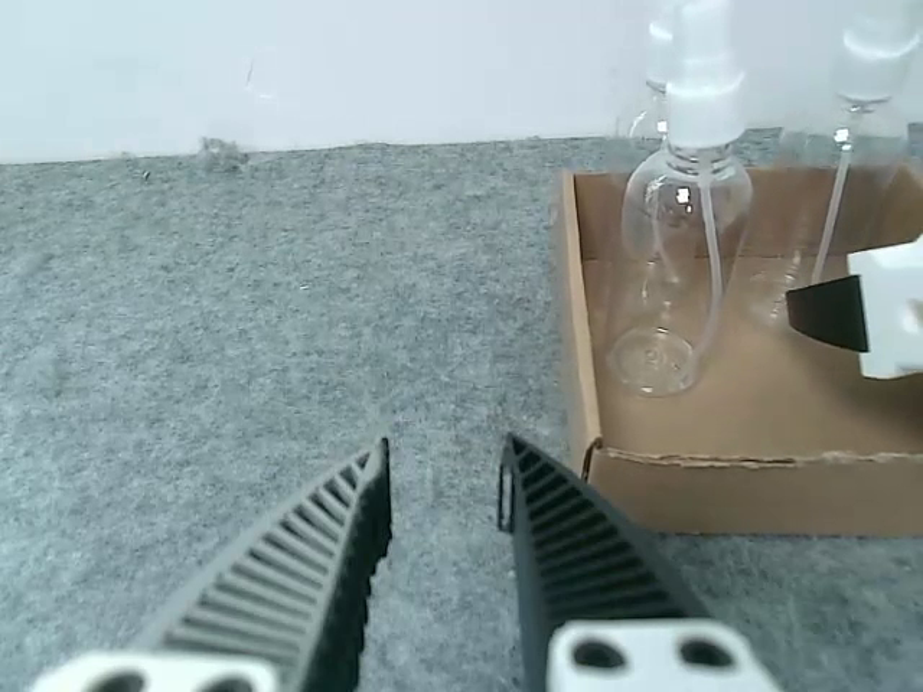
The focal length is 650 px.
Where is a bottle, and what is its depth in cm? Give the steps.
Pixel: (687, 195)
Endpoints: (627, 183), (748, 213)
Size in pixels = sqrt((748 - 627)^2 + (213 - 183)^2) = 125 px
True size: about 4.3 cm
Depth = focal length * true size / size in pixels = 650 * 4.3 / 125 = 22.4 cm
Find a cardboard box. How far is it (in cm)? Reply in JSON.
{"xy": [786, 443], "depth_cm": 25.6}
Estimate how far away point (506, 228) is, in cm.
37.7
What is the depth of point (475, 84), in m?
0.432
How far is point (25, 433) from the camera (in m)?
0.292
